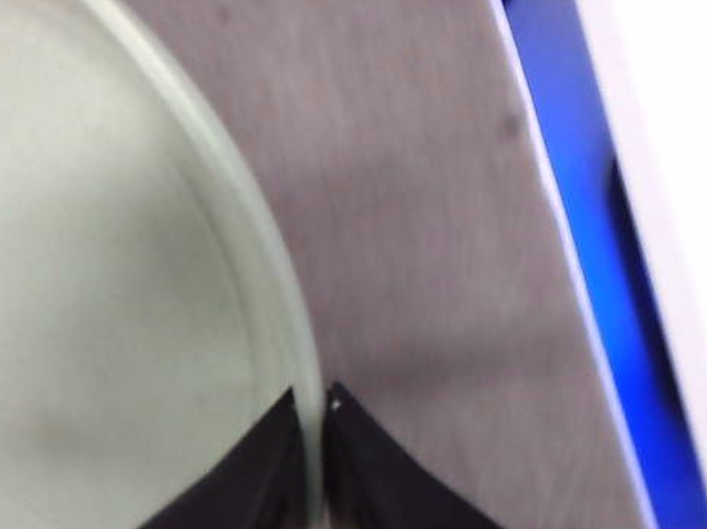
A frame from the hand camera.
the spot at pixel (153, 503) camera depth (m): 0.159
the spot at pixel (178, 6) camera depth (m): 0.367
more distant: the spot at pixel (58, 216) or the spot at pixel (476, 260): spot at pixel (476, 260)
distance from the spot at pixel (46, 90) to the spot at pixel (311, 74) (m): 0.218
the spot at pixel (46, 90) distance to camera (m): 0.134
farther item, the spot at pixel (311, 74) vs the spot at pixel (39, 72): spot at pixel (311, 74)
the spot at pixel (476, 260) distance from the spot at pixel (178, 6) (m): 0.208
